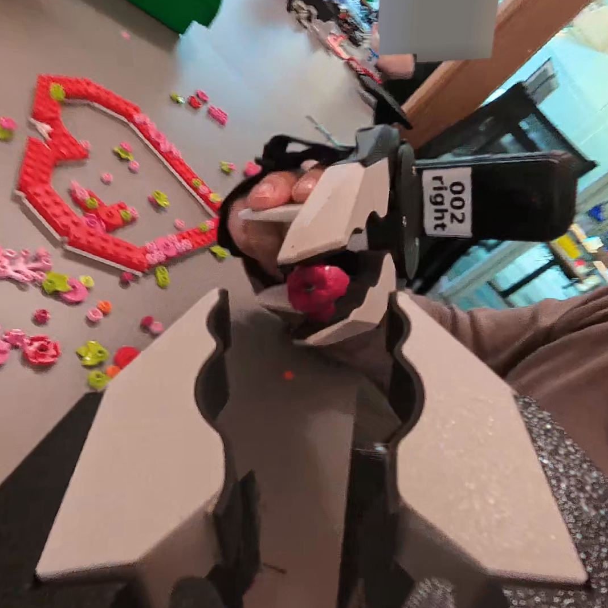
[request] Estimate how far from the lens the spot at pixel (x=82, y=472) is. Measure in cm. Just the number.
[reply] 7.4
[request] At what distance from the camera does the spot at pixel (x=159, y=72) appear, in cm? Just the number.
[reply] 51.5
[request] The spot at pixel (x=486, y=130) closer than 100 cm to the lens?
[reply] no
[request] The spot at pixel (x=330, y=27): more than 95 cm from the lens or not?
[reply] yes
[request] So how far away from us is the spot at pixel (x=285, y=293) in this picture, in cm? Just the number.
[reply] 21.9
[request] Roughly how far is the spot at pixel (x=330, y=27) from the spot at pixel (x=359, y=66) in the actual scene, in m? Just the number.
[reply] 0.157
